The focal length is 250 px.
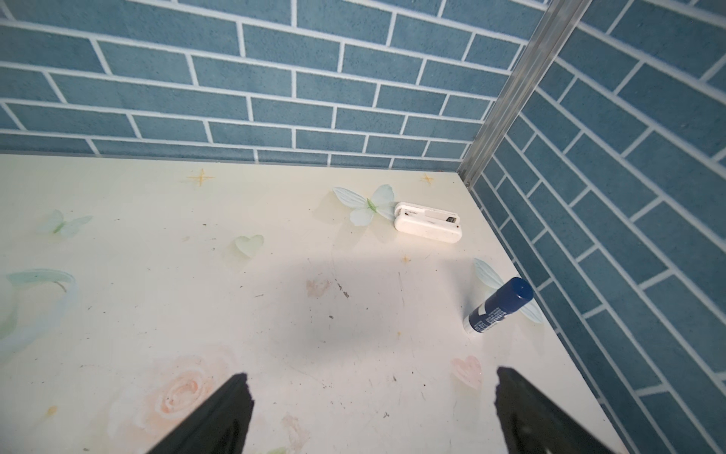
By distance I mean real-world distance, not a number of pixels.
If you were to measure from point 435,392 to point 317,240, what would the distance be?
222 mm

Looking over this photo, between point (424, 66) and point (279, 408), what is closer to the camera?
point (279, 408)

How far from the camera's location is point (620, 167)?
325 mm

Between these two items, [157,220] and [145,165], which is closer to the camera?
[157,220]

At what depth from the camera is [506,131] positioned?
0.483 meters

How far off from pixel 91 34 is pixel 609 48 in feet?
2.049

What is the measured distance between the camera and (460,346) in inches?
12.18

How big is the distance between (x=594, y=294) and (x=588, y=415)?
14.8 cm

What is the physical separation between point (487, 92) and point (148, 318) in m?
0.565

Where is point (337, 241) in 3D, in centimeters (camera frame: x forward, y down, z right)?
(36.1, 0.9, -4.2)

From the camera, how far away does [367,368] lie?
270 mm

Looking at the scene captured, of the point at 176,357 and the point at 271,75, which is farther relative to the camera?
the point at 271,75

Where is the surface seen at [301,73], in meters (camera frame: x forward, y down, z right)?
(0.359, -0.213, -0.092)

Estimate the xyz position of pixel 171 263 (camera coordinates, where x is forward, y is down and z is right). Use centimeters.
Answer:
(29.0, 3.0, -22.3)

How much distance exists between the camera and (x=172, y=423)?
0.211m

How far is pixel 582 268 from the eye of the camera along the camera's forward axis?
1.219ft

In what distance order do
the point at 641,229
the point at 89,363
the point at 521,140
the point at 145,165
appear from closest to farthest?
1. the point at 89,363
2. the point at 641,229
3. the point at 145,165
4. the point at 521,140

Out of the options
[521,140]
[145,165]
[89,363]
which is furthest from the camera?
[521,140]

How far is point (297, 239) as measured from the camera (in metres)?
0.349

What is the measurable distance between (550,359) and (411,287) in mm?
194

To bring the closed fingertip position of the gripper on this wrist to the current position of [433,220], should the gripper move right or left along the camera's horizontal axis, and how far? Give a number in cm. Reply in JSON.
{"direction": "right", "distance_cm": 10.1}

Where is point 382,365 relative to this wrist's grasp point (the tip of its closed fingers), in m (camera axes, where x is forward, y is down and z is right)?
(0.180, 0.080, 0.016)

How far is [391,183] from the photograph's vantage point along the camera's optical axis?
464 mm

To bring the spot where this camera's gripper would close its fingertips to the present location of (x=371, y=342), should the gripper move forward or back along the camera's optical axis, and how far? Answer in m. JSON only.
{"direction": "forward", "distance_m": 0.193}

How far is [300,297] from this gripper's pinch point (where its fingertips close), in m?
0.220

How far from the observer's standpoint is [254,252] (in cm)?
32.2

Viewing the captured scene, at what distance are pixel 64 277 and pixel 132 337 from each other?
0.330 ft
